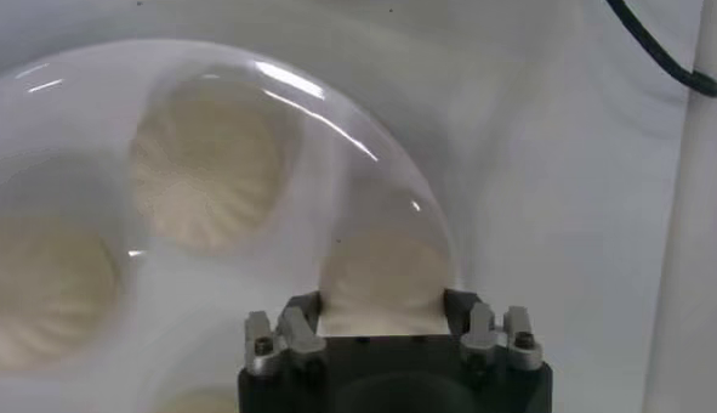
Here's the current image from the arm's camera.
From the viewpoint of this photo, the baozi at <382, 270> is 23.5 cm away.
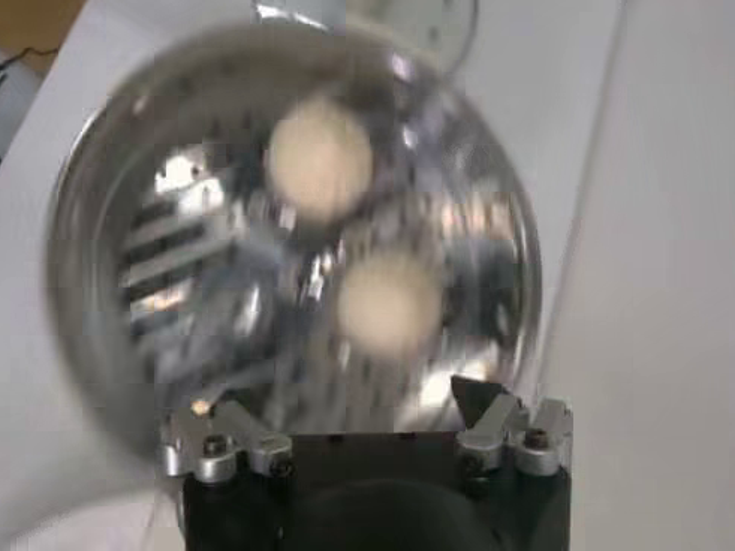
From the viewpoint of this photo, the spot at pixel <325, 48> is 31.5 cm away.
